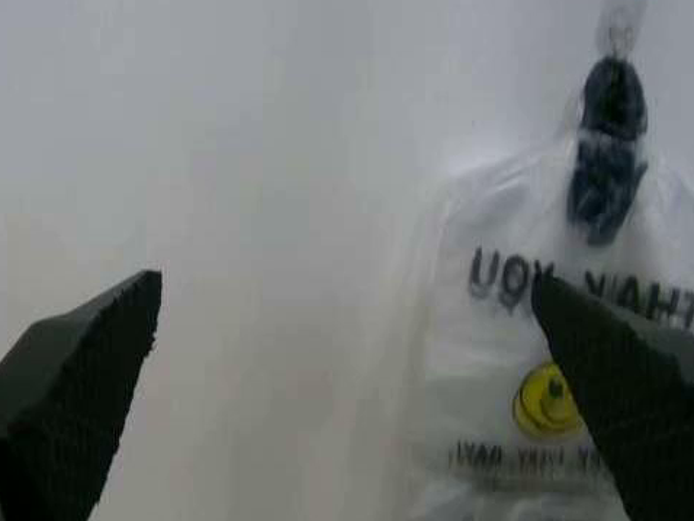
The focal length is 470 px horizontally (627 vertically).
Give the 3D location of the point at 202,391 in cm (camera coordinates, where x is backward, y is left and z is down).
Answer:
(-50.4, 16.0, 10.9)

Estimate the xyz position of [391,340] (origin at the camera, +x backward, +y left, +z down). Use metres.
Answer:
(-0.517, -0.047, 0.066)

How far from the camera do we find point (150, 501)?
0.518 metres

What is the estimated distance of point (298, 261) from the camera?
19.39 inches

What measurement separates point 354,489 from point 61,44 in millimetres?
468

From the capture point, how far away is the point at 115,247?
46.9cm

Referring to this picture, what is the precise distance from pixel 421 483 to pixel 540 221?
8.94 inches

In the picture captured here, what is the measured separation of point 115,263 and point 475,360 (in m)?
0.376

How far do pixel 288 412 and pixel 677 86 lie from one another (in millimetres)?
474

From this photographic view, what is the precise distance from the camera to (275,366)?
50.8 centimetres

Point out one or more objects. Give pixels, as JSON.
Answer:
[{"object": "garbage bag", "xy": [569, 415]}]

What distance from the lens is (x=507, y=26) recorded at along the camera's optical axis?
47.8 cm

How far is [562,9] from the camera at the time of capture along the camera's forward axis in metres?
0.481

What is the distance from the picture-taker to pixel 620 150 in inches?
18.58

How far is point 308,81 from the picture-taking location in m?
0.465

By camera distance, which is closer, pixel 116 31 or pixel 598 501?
pixel 116 31
